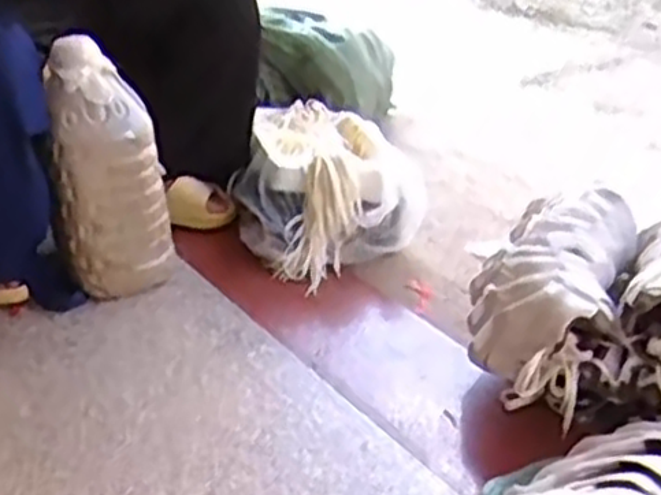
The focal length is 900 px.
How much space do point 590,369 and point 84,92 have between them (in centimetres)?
86.3

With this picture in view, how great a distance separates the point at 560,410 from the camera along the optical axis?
1.288 metres

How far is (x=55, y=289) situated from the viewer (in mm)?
1533

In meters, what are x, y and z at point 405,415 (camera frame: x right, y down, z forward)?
(0.114, 0.253, 1.353)

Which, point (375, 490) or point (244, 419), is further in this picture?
point (244, 419)

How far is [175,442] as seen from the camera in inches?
48.79

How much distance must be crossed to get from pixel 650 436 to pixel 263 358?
616 mm

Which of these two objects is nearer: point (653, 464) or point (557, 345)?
point (653, 464)

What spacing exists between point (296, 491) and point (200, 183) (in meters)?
0.839

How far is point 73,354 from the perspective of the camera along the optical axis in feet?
4.643

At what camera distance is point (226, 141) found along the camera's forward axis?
1.818 meters

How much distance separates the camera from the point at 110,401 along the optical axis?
1.312m

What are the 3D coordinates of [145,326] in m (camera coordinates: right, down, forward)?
(-0.304, 0.130, 1.497)

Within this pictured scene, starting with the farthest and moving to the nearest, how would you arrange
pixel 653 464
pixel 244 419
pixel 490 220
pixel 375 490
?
pixel 490 220 → pixel 244 419 → pixel 375 490 → pixel 653 464

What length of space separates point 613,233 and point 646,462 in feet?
1.560

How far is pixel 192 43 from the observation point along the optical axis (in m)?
1.708

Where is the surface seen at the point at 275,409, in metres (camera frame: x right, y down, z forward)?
(-0.079, 0.235, 1.310)

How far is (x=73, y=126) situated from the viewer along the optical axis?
1399 millimetres

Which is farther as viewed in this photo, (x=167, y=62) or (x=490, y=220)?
(x=490, y=220)

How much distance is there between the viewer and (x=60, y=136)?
1.399 meters

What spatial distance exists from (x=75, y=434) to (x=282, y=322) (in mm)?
450

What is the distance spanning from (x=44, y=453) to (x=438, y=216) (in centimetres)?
108.2

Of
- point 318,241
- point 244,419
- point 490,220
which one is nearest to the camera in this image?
point 244,419
